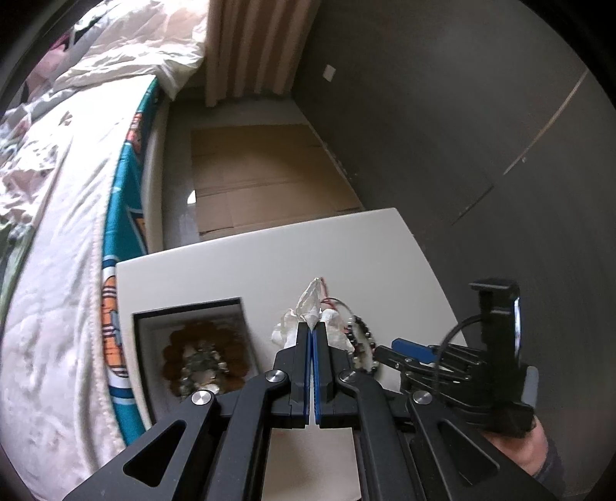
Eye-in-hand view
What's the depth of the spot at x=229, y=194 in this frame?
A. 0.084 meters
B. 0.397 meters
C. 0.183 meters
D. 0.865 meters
D.

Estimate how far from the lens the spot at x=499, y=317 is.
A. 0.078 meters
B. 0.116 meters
B.

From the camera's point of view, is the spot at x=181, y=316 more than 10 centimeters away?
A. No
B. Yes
B.

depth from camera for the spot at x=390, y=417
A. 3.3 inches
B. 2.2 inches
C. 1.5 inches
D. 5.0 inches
B.

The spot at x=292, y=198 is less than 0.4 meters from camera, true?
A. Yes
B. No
B.

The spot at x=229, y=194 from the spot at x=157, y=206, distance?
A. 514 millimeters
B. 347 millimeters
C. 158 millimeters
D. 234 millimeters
B.

